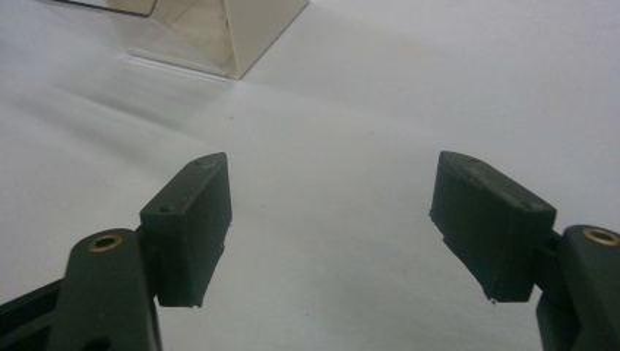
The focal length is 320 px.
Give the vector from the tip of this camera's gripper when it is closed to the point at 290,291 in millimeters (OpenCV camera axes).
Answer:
(-18, 50, 40)

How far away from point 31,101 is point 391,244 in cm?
31.8

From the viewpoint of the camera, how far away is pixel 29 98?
27.5cm

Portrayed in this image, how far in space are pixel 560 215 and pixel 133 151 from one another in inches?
10.27

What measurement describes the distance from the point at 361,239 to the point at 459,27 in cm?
21.5

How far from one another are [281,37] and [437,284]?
241 mm

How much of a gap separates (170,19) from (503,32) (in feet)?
0.852

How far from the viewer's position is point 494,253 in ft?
0.248

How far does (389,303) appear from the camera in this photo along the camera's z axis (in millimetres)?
145

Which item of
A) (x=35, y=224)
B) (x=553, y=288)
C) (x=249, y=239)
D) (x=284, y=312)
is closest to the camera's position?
(x=553, y=288)

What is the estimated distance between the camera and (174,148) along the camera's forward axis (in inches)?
8.62

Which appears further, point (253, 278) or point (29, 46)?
point (29, 46)

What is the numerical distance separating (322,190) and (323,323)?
0.234 ft

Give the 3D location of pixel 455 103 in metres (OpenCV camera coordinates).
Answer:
(0.099, -0.049, 0.215)

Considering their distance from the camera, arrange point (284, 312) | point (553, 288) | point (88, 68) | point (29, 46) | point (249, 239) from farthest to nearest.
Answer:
point (29, 46)
point (88, 68)
point (249, 239)
point (284, 312)
point (553, 288)

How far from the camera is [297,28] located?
29.4cm

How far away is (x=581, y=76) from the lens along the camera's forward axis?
0.714 ft

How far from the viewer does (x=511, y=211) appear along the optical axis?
7.1cm

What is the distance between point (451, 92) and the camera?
22.2cm

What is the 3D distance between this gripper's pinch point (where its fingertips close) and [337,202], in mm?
67

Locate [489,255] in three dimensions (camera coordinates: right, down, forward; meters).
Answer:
(0.044, 0.020, 0.077)

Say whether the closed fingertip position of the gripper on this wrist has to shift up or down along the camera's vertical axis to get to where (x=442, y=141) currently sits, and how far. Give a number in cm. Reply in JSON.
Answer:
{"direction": "up", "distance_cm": 2.8}

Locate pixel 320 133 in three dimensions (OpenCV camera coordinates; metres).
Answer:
(0.008, -0.027, 0.212)

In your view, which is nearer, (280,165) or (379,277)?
(379,277)

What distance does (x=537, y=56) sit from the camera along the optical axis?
0.771ft

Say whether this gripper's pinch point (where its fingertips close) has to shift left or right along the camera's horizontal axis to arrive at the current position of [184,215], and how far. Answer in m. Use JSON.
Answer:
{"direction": "left", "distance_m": 0.036}
